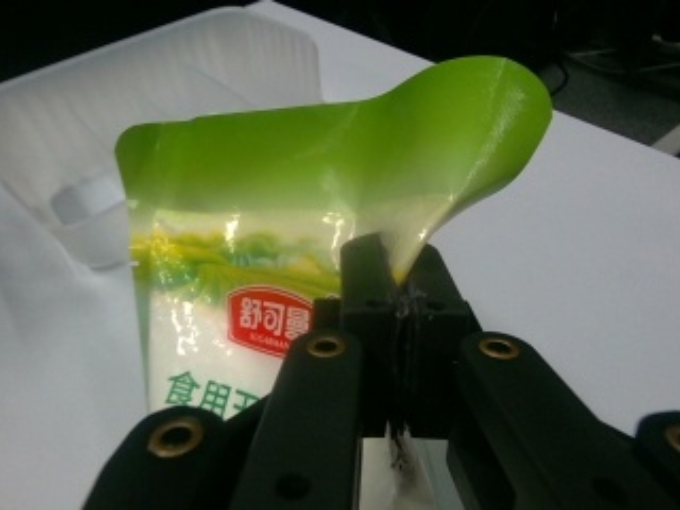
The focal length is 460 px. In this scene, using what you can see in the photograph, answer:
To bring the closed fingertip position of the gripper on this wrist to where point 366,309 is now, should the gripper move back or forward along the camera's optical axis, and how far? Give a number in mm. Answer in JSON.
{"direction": "back", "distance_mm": 34}

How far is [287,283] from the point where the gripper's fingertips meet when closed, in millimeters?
23

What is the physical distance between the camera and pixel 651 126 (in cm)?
149.8

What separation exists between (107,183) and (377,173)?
358mm

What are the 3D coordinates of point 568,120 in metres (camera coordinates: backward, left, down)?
(-0.414, -0.205, -0.122)

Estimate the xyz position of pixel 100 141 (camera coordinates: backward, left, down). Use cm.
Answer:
(-39.7, 20.7, -9.8)

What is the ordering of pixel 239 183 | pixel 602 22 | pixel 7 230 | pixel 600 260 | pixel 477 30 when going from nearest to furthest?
pixel 239 183 → pixel 600 260 → pixel 7 230 → pixel 477 30 → pixel 602 22

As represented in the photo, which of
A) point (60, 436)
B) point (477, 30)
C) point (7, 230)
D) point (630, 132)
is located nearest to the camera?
point (60, 436)

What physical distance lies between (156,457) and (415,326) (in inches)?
1.73

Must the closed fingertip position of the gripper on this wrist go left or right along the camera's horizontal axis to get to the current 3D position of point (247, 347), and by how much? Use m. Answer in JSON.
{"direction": "left", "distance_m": 0.032}

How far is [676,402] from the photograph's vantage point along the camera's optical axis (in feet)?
0.78

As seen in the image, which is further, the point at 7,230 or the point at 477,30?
the point at 477,30

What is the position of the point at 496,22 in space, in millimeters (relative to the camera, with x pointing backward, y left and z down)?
(-1571, -533, -796)

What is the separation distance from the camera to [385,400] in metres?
0.08

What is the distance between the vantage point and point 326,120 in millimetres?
128

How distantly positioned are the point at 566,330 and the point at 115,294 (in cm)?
29.1

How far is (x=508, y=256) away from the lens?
0.31 metres

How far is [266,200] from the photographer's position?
0.425 ft

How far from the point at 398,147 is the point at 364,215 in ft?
0.06

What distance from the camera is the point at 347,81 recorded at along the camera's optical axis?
0.49 meters

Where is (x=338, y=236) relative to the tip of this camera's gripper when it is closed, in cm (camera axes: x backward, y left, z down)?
(-0.8, 0.9, -1.1)

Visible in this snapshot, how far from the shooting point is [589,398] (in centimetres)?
24.2

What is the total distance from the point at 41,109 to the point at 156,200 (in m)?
0.30

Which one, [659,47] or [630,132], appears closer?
[630,132]

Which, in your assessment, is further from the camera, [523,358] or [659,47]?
[659,47]

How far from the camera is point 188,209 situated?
0.14m

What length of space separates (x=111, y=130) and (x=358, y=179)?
0.35 meters
